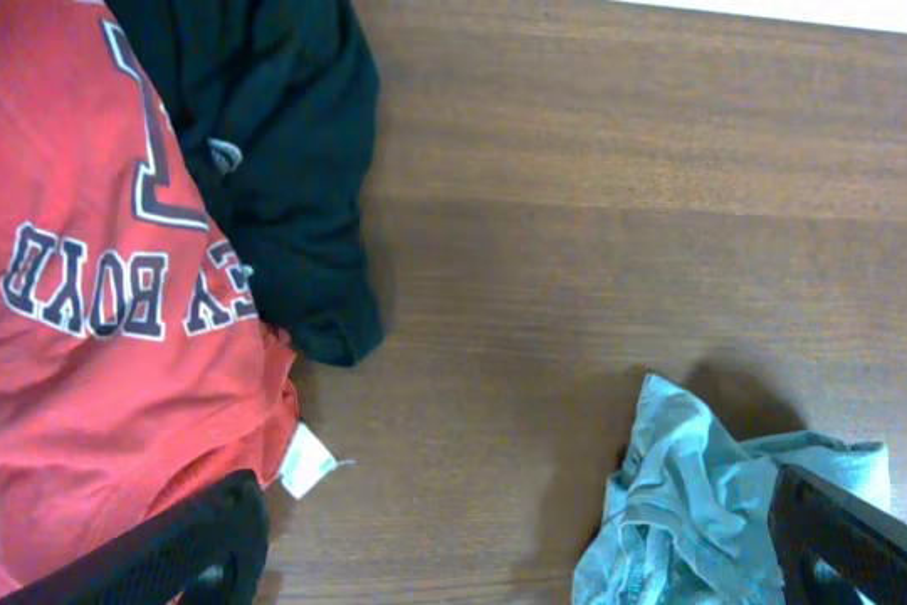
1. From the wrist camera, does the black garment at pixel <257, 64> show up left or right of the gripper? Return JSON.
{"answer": "left"}
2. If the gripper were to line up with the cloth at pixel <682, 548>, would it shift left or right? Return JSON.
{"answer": "right"}
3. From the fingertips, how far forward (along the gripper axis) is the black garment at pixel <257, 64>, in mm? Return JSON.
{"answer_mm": 255}
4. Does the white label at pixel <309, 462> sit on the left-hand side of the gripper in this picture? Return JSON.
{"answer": true}
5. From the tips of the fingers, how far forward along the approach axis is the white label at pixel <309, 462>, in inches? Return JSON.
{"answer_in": 7.4}
